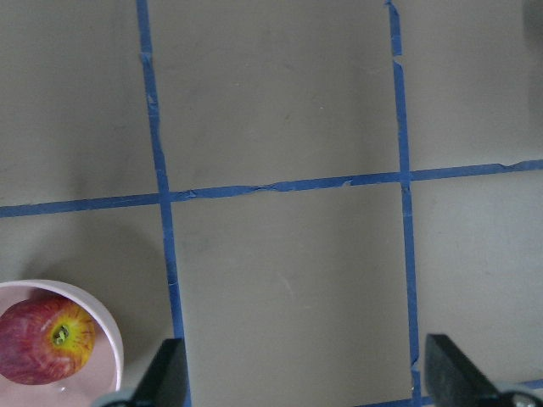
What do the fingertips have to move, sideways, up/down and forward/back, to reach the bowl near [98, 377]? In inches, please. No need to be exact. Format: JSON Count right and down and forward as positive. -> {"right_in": -7, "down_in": 5, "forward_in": 8}
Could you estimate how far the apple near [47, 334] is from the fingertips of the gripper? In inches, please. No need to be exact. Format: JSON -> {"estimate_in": 10}
